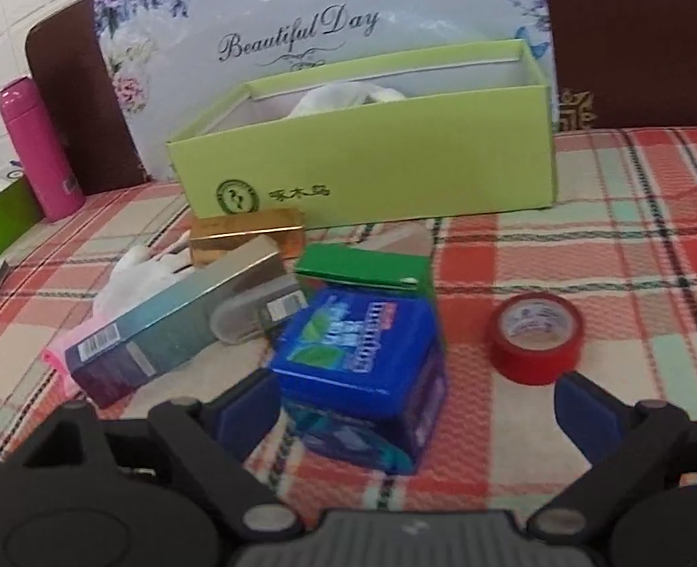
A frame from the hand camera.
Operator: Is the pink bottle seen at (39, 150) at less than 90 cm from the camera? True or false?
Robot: True.
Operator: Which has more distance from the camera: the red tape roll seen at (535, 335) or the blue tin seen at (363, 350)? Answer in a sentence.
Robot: Seen from the camera, of the blue tin seen at (363, 350) and the red tape roll seen at (535, 335) the further one is the red tape roll.
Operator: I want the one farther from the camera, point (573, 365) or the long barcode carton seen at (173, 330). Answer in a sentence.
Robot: Depth comparison of point (573, 365) and the long barcode carton seen at (173, 330): the farther is the long barcode carton seen at (173, 330).
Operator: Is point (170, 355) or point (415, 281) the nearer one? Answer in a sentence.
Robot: Comparing how far point (170, 355) and point (415, 281) are from the camera, the nearer is point (415, 281).
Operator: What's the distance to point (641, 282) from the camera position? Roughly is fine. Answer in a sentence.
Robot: From where the picture was taken, point (641, 282) is about 25 cm away.
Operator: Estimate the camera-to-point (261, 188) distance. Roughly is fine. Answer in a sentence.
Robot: The camera sees point (261, 188) at a depth of 36 cm.
